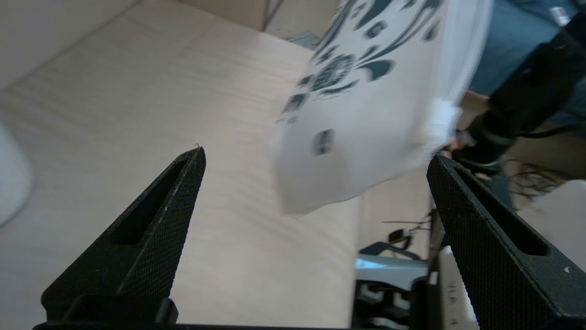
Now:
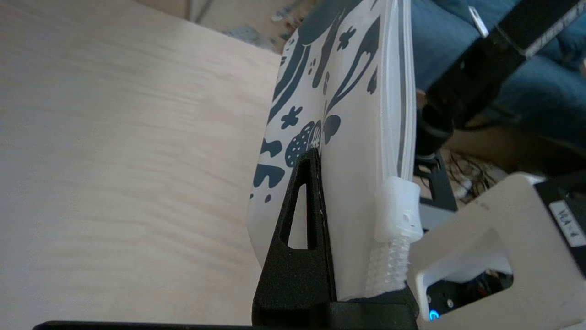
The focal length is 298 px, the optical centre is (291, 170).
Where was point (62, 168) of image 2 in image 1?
[171, 149]
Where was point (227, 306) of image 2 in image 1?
[290, 266]
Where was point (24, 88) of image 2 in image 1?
[145, 88]
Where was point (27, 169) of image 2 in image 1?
[149, 149]
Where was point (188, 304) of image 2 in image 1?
[260, 259]
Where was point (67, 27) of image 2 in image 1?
[173, 41]
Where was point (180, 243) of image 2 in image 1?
[255, 213]
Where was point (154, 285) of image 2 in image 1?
[236, 242]
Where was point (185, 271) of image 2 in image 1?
[258, 235]
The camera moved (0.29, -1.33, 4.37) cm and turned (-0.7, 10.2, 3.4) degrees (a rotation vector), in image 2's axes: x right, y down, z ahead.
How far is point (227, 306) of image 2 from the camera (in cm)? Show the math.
In image 1: (290, 266)
Lens distortion: small
Without the rotation = (290, 266) rotated by (0.7, -10.2, -3.4) degrees = (242, 265)
Parallax in y = 265 − 306 = -41 px
Pixels from centre = 265 − 170 = 95 px
Depth = (focal length × move down − pixels from centre × move ahead) ÷ parallax = (298 × (-1.33) − 95 × 4.37) ÷ (-41) = (-396.34 − 415.15) ÷ (-41) = -811.49 ÷ (-41) = 19.8 cm
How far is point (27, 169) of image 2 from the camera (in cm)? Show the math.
In image 1: (149, 149)
Lens distortion: small
Without the rotation = (149, 149) rotated by (0.7, -10.2, -3.4) degrees = (76, 154)
Parallax in x = 76 − 27 = 49 px
Pixels from centre = 76 − 291 = -215 px
Depth = (focal length × move right − pixels from centre × move ahead) ÷ parallax = (298 × 0.29 − (-215) × 4.37) ÷ 49 = (86.42 − (-939.55)) ÷ 49 = 1025.97 ÷ 49 = 20.9 cm
